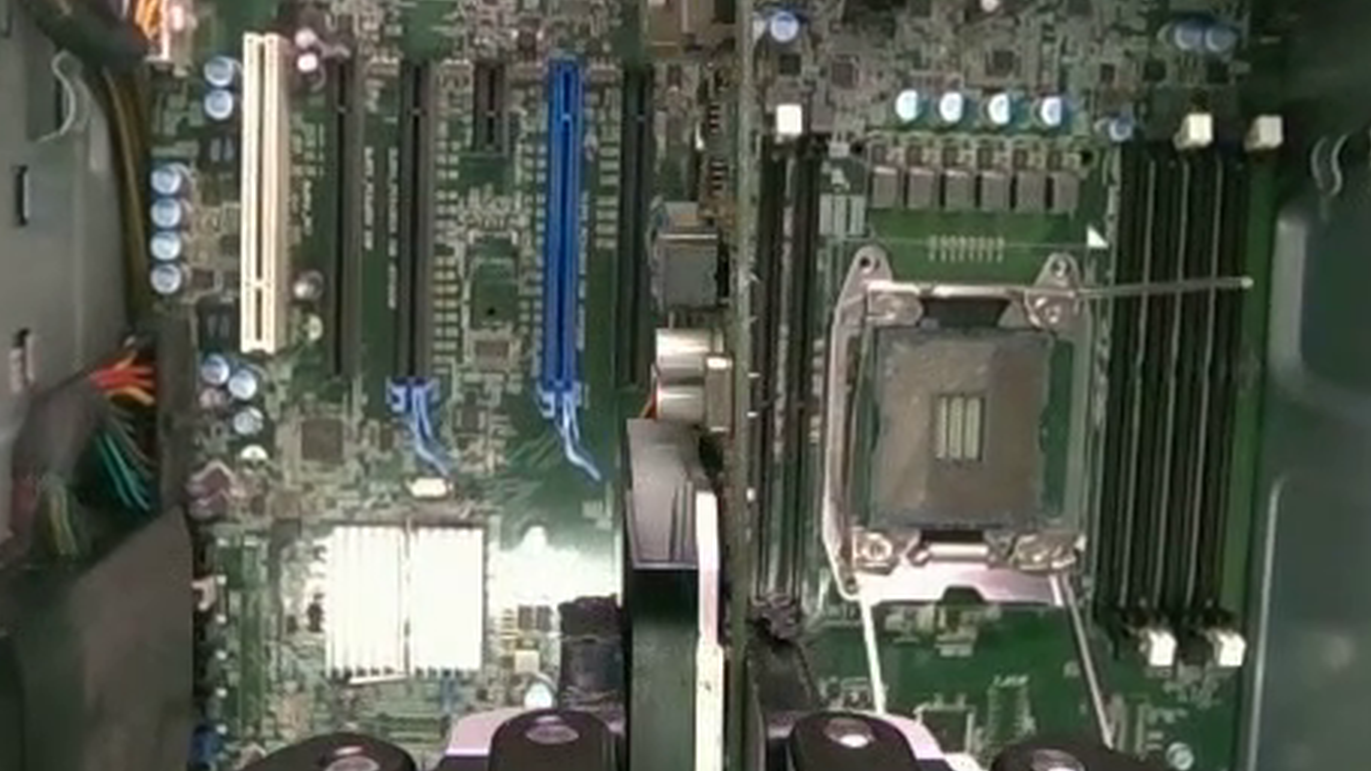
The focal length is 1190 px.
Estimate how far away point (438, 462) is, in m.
0.335
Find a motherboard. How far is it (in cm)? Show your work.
Location: (899, 224)
Endpoints: (162, 302), (1262, 318)
Apparent span = sqrt((1262 - 162)**2 + (318 - 302)**2) = 1100 px
Physical span ~ 31.5 cm
Depth = focal length * physical span / apparent span = 1190 * 31.5 / 1100 = 34.1 cm
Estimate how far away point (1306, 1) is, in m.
0.327
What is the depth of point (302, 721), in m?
0.343
